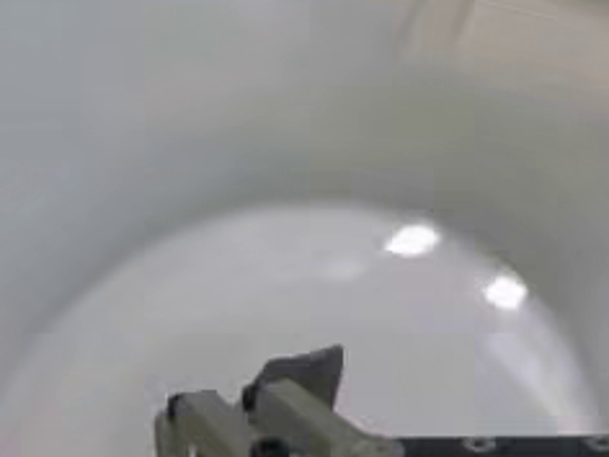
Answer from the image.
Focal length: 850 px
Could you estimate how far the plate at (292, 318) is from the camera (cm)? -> 44.8 cm
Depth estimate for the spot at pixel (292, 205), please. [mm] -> 444 mm
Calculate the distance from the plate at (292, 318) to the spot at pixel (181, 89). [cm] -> 12.9 cm
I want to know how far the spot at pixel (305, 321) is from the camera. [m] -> 0.449 m
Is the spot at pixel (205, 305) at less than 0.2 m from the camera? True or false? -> False
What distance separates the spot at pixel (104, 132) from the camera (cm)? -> 44.8 cm
